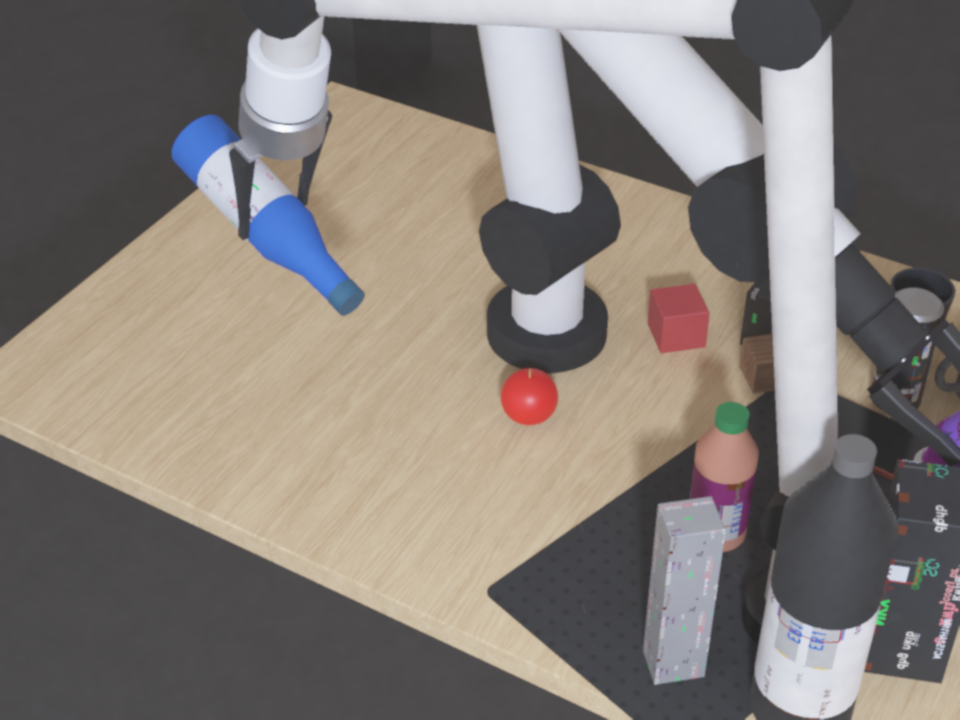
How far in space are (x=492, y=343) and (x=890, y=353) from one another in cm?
49.4

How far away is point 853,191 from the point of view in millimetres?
1378

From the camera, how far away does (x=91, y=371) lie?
1697 mm

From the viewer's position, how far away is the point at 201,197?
193.7 cm

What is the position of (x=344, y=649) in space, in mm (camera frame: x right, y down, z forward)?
(-191, 407, 2215)

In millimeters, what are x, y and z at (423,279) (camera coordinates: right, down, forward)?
(-65, -93, 1814)

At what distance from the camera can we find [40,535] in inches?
93.69

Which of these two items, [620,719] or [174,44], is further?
[174,44]

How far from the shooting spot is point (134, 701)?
2150 mm

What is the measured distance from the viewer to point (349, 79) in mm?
3176

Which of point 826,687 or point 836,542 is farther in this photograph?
point 826,687

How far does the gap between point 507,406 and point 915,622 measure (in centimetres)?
47.0

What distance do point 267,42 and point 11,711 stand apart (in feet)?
4.089

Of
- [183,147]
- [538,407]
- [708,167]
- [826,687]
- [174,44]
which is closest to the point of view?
[826,687]

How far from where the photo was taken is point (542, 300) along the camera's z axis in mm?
1656

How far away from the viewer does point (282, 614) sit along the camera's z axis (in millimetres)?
2263

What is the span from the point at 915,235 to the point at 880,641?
5.614ft
